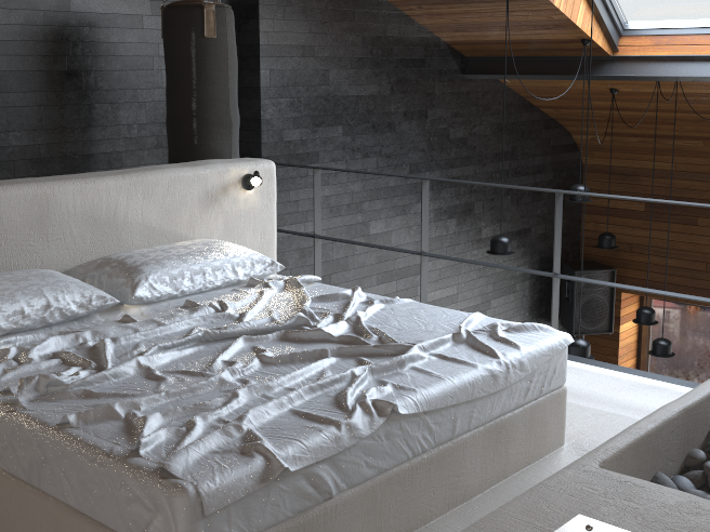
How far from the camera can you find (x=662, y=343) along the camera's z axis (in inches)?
301

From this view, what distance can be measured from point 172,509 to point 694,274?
8.27 metres

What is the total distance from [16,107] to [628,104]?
5.39m

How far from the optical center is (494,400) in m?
3.17

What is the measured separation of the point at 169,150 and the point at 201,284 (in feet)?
5.91

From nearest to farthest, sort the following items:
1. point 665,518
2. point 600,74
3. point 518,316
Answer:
point 665,518
point 600,74
point 518,316

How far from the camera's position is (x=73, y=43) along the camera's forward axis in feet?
18.6

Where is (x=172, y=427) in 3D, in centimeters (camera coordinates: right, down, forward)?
(-48, 43, 256)

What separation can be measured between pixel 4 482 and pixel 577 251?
27.4 ft

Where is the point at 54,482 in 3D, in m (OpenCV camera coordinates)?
(-0.81, 0.58, 2.60)

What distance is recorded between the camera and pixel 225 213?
4774 millimetres

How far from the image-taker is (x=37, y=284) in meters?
3.61

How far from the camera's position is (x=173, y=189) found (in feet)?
14.8

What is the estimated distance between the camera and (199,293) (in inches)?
162

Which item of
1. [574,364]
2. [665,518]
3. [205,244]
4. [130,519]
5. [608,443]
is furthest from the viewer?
[574,364]

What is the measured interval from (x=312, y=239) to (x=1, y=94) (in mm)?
2598

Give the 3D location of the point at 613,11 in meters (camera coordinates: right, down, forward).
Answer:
(1.98, -1.95, 7.29)

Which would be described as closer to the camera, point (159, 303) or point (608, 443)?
point (608, 443)

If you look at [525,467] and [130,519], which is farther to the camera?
[525,467]

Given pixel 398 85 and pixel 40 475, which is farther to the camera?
pixel 398 85

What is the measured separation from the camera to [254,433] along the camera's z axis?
8.28 ft

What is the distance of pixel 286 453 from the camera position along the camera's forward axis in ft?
8.08

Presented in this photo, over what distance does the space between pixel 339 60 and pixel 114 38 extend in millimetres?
1873
